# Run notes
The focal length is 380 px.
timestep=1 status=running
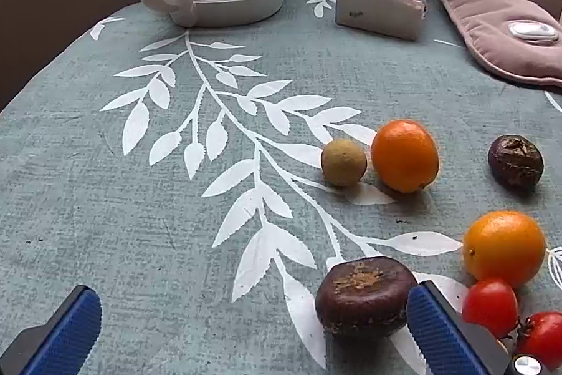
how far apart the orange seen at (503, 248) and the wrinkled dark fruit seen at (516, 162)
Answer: 8.3 centimeters
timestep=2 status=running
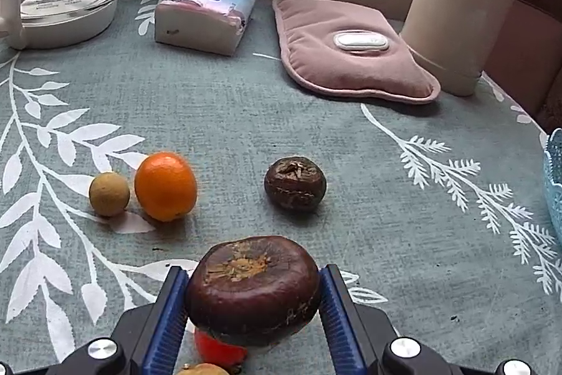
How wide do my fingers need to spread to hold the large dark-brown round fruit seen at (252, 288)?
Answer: 4.0 centimeters
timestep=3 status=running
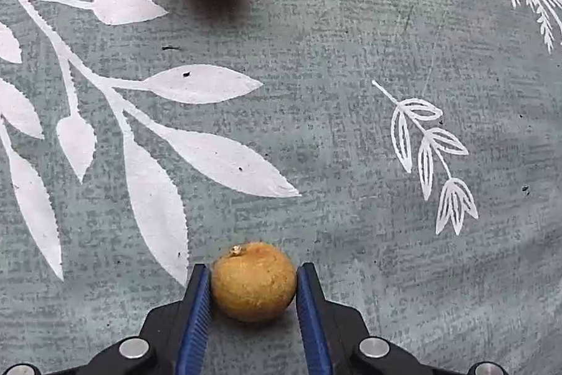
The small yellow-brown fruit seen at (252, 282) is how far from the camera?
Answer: 11.0 centimeters
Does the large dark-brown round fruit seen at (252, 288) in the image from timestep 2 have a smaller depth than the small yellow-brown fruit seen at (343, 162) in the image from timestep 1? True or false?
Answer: true
